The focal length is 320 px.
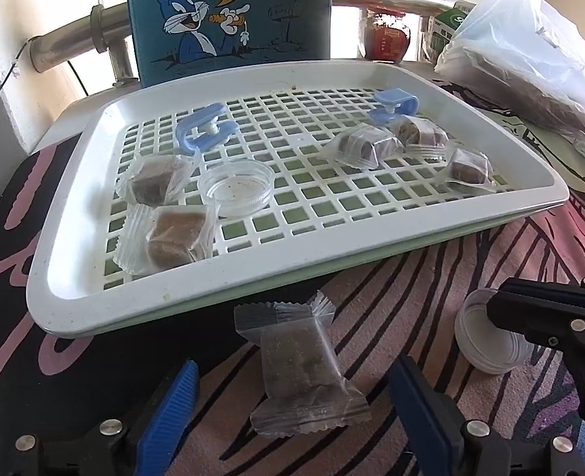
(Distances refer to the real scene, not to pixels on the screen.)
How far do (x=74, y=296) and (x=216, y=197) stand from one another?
0.296 ft

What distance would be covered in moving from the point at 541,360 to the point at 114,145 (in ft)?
1.068

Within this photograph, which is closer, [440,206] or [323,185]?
[440,206]

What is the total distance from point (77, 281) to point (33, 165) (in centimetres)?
23.6

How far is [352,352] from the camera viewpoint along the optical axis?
0.124 metres

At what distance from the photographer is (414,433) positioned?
0.079 metres

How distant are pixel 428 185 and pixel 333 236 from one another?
105mm

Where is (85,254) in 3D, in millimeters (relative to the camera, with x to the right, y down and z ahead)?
(-107, 5, 142)

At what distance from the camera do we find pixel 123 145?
0.237 meters

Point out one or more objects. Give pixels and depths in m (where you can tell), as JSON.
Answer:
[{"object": "clear plastic lid", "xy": [490, 346]}, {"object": "wrapped brown snack", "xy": [301, 373], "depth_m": 0.101}]

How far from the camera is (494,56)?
1.119ft

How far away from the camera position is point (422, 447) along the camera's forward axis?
7.2cm

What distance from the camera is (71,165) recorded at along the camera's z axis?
0.171 m

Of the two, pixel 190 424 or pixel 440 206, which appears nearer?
pixel 190 424

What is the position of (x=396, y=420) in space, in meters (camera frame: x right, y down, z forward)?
(0.040, 0.067, 0.102)

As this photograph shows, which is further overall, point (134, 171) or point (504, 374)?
point (134, 171)

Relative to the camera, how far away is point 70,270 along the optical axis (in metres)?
0.124

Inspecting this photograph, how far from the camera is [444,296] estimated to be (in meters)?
0.142
